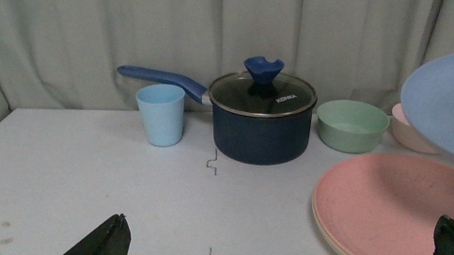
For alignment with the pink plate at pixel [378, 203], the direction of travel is right.
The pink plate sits 0.487m from the camera.
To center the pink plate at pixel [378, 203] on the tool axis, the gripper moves 0.172m to the right and 0.247m down.
